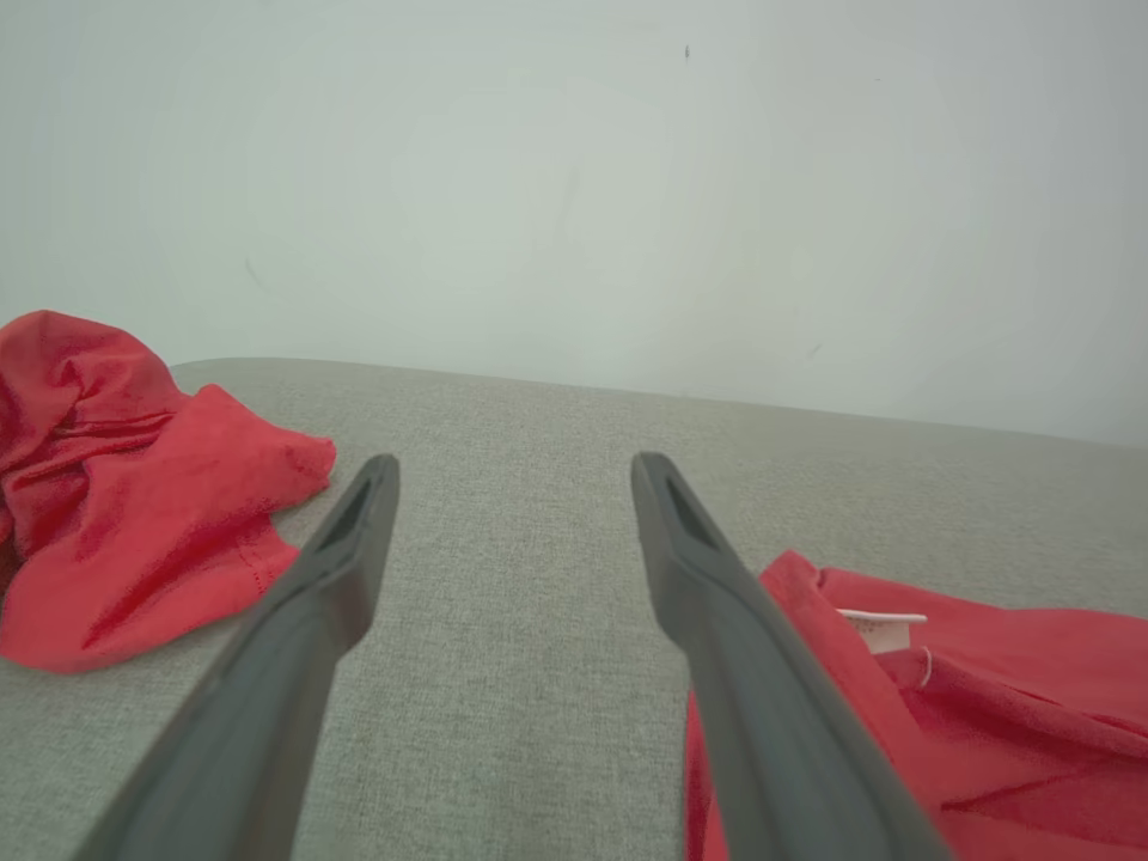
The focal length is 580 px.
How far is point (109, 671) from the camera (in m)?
0.212
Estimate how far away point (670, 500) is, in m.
0.101
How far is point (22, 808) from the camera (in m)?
0.174
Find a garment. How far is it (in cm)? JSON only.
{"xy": [996, 719], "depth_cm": 18.8}
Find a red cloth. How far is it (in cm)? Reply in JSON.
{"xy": [40, 504], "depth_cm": 22.3}
